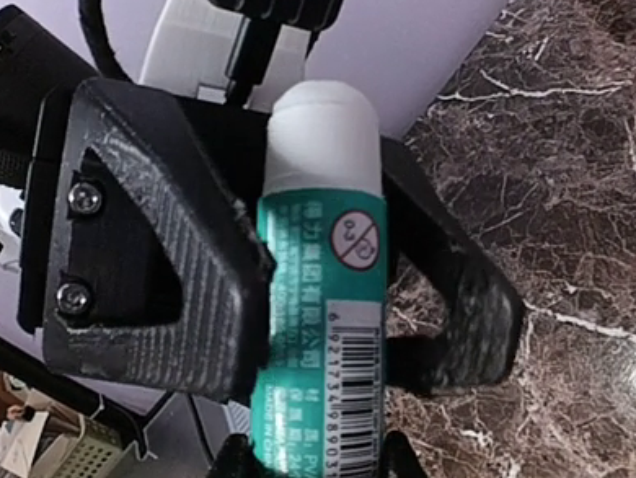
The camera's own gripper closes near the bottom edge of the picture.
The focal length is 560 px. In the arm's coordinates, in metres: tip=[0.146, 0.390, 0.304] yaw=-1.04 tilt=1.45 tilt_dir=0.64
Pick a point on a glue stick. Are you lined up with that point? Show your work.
Glue stick: at (320, 318)
Spot straight below the gripper: (314, 456)
Gap right in the picture ≈ 0.020 m
Gap up in the picture ≈ 0.010 m
Picture right, in the arm's axes = (cos(yaw), sin(yaw)) = (cos(-1.04), sin(-1.04)) = (0.506, -0.862)
Picture up, in the arm's axes = (-sin(yaw), cos(yaw)) = (0.862, 0.506)
Move = gap right × picture right + gap up × picture up = 0.020 × (0.506, -0.862) + 0.010 × (0.862, 0.506) = (0.019, -0.012) m
Goal = tip + move = (0.146, 0.390) + (0.019, -0.012) = (0.165, 0.378) m
Length of the move = √(0.019² + (-0.012)²) = 0.022 m
Lined up (within 0.02 m)? 0.022 ≥ 0.02, so no
